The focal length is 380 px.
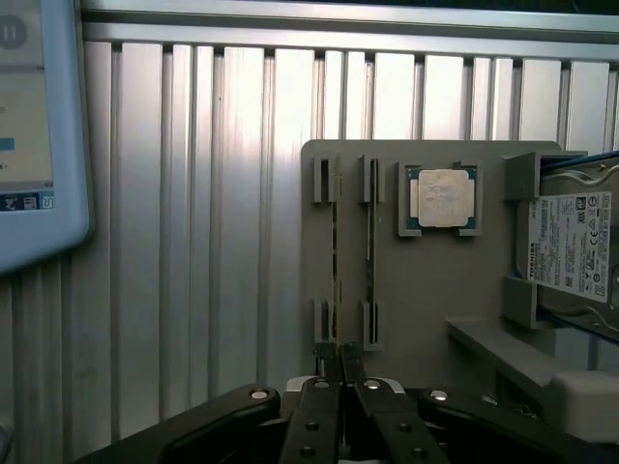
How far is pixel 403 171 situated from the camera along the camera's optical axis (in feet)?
0.942

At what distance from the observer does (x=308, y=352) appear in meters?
0.306

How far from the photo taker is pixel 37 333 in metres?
0.302

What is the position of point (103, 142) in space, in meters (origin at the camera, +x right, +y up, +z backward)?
(-0.160, 0.074, -0.296)

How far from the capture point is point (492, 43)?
0.991 ft

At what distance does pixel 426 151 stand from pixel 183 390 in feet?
0.894

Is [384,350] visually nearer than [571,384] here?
No

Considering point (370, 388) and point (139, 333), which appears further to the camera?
point (139, 333)

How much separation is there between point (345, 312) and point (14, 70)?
296mm

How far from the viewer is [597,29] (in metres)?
0.302

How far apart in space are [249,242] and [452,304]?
169mm

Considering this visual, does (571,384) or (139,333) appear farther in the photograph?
(139,333)

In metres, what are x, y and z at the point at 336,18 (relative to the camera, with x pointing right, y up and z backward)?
(0.022, 0.171, -0.296)

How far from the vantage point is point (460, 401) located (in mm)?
96

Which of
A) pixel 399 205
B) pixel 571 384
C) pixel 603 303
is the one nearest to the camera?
pixel 571 384

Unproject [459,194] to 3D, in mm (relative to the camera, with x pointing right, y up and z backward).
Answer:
(114, 32, -286)

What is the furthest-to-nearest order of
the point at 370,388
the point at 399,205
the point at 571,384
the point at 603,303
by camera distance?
1. the point at 399,205
2. the point at 603,303
3. the point at 571,384
4. the point at 370,388

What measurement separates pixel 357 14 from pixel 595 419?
0.985 feet

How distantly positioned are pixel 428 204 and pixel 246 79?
17.2 centimetres

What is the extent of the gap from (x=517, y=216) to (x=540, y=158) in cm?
5.0

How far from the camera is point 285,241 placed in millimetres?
303

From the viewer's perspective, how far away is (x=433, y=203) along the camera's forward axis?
11.27 inches

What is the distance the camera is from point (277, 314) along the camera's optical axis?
305 millimetres
